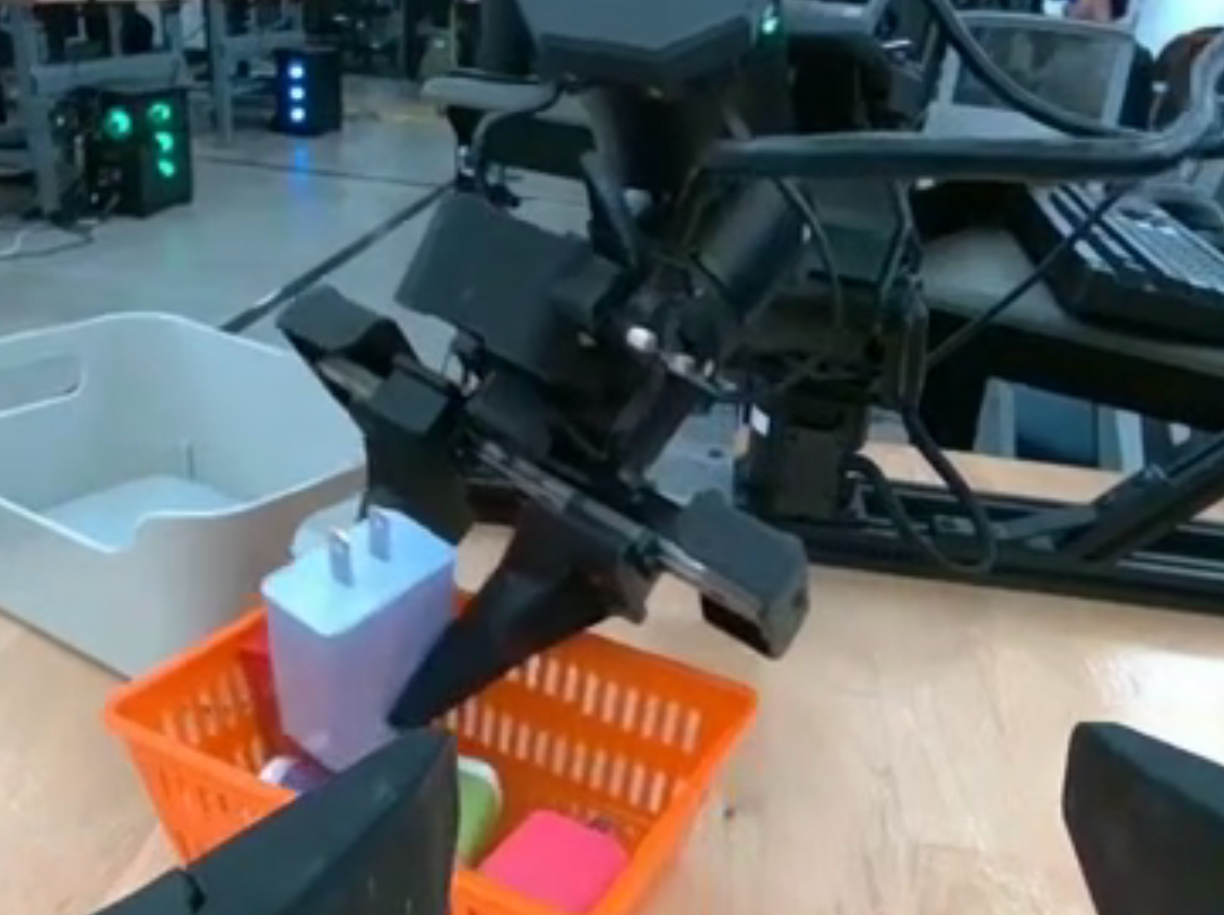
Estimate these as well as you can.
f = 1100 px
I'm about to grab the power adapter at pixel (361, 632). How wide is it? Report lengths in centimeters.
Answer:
approx. 4.6 cm
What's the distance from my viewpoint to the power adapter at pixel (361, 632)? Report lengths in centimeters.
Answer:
approx. 27.4 cm
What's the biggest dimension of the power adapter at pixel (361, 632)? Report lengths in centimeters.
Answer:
approx. 6.9 cm
